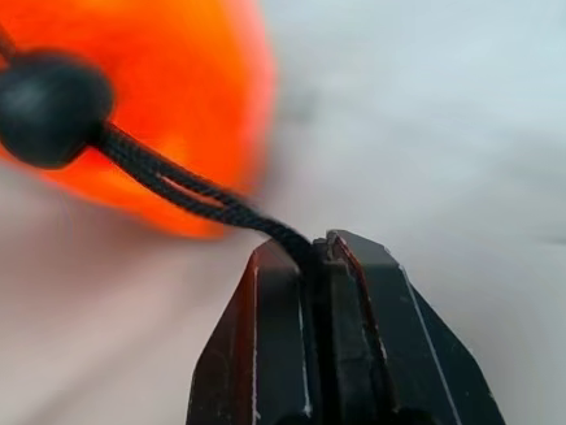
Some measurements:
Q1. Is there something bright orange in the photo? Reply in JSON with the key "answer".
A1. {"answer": "yes"}

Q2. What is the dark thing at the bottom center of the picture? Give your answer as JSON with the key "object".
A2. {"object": "gripper"}

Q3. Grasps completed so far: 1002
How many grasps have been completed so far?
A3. So far, 1002 grasps have been completed.

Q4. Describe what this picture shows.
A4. A dark gripper is holding a thin black cord with a round black bead on it, next to a blurry bright orange object over a pale surface.

Q5. Tell me the distance between the point at (445, 339) and the round black bead located at (49, 108).
A5. 2.7 inches

